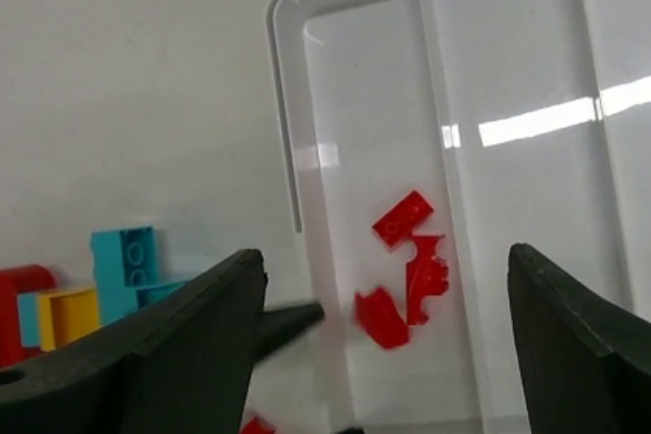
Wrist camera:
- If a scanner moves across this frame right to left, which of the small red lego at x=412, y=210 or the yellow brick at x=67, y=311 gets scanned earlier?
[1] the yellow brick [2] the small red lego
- [2] the small red lego
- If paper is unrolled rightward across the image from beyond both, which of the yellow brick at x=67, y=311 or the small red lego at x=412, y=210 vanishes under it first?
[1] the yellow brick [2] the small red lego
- [1] the yellow brick
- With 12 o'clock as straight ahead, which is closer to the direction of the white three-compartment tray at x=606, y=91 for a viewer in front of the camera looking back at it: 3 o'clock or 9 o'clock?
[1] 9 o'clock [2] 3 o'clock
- [1] 9 o'clock
